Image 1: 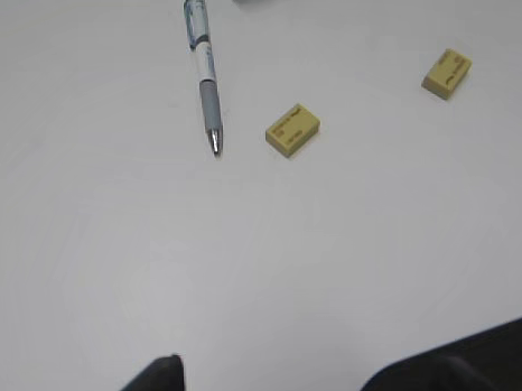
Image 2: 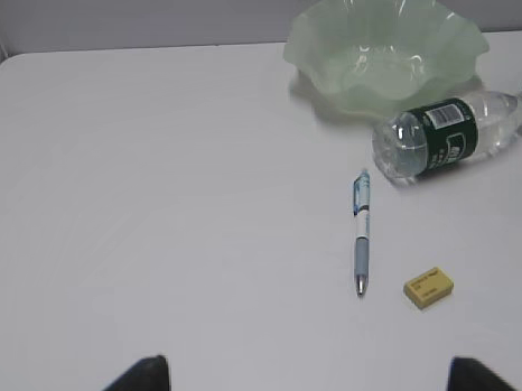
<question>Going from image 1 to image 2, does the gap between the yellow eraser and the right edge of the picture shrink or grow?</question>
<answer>Shrink</answer>
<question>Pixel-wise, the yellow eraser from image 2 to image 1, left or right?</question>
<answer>Left</answer>
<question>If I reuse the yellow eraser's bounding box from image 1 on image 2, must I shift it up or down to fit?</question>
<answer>Down</answer>
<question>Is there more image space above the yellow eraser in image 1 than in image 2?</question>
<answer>No</answer>
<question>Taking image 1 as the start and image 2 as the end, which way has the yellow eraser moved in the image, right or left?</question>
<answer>Right</answer>
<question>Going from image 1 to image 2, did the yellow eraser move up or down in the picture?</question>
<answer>Down</answer>
